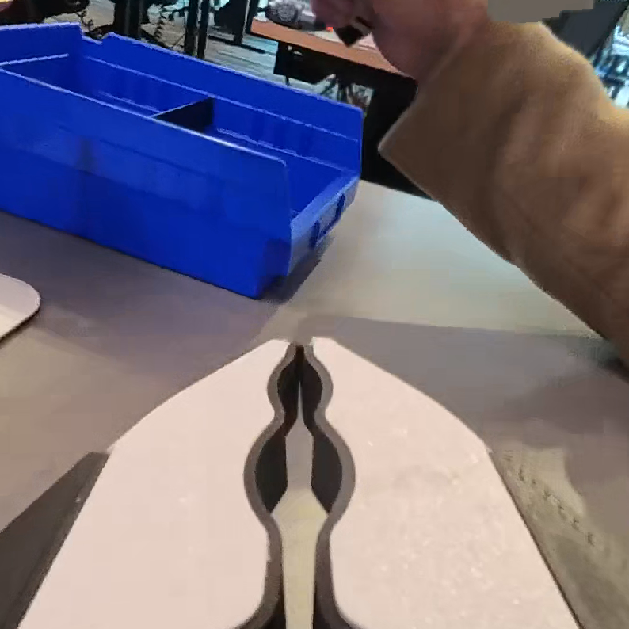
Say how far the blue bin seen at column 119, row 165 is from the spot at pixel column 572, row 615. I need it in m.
about 0.42 m
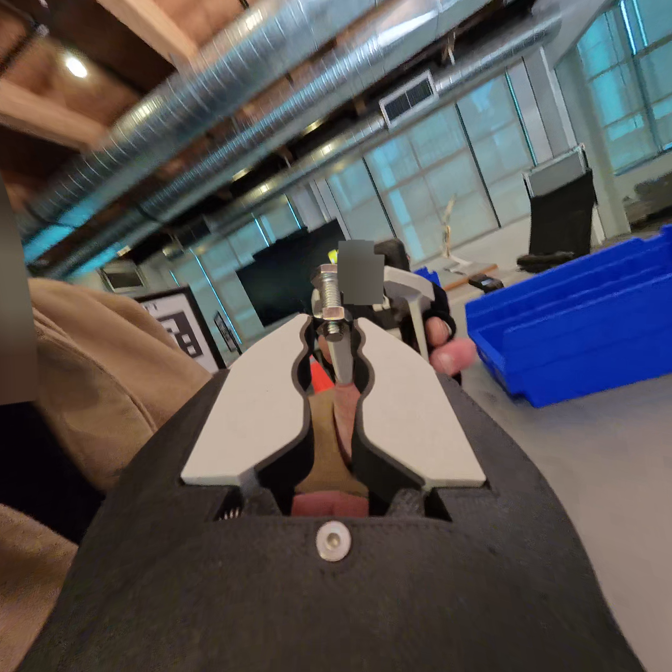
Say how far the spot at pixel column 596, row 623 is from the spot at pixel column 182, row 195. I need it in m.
about 4.29 m
